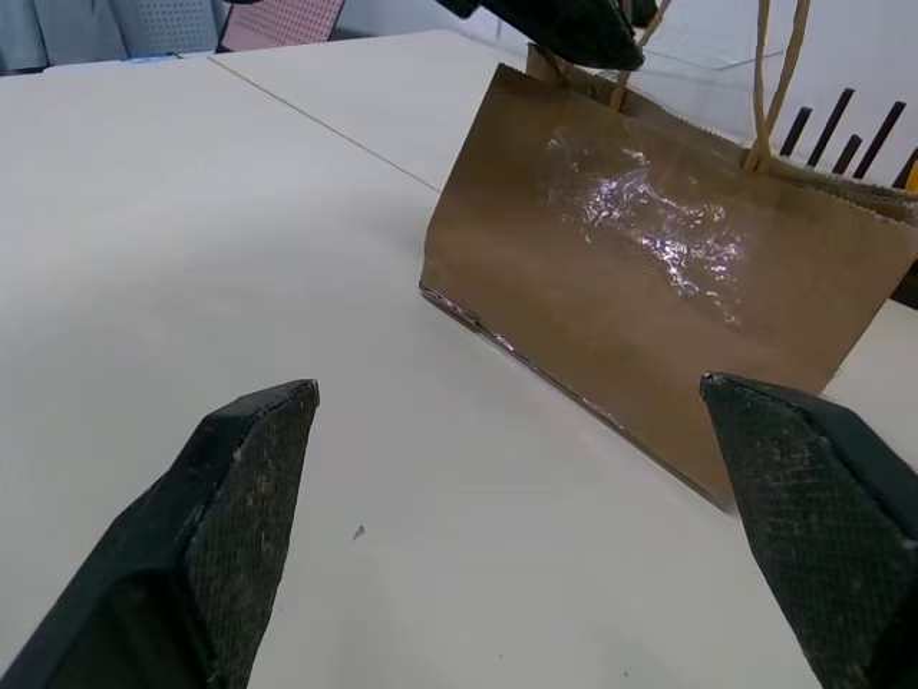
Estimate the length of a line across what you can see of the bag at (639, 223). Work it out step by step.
Real size ≈ 19.2 cm
Endpoints: (479, 109), (839, 366)
Apparent size = sqrt((839 - 479)^2 + (366 - 109)^2) = 442 px
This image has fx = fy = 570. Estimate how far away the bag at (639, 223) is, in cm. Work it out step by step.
Depth = focal length * real size / apparent size = 570 * 19.2 / 442 = 24.8 cm
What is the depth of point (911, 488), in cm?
6.3
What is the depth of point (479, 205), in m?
0.28
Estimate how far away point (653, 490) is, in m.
0.24
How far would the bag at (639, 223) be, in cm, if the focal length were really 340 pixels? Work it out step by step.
Depth = focal length * real size / apparent size = 340 * 19.2 / 442 = 14.8 cm
